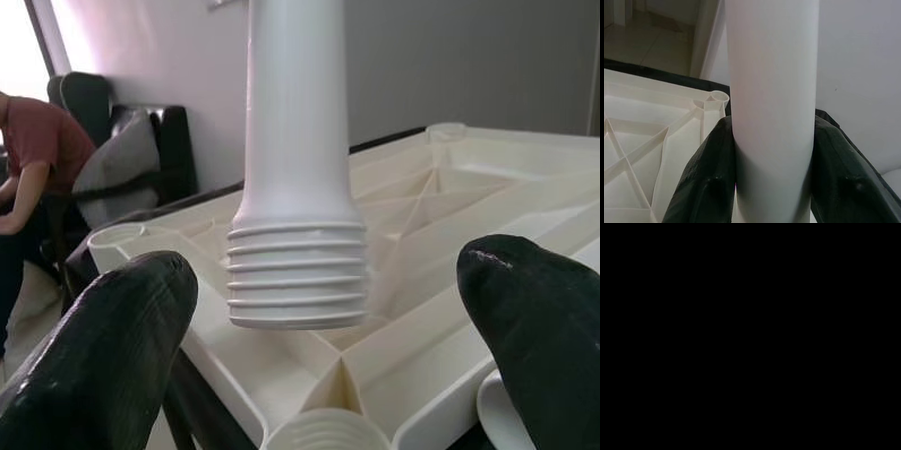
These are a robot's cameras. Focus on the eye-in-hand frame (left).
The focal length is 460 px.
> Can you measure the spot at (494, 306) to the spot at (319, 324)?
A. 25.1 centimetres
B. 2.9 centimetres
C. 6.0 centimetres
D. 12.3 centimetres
C.
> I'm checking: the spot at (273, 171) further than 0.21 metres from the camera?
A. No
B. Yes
A.
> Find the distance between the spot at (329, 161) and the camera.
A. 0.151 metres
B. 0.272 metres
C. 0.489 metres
A.
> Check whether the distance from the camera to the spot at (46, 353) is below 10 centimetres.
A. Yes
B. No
A.
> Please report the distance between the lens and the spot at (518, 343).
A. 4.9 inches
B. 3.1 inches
B.
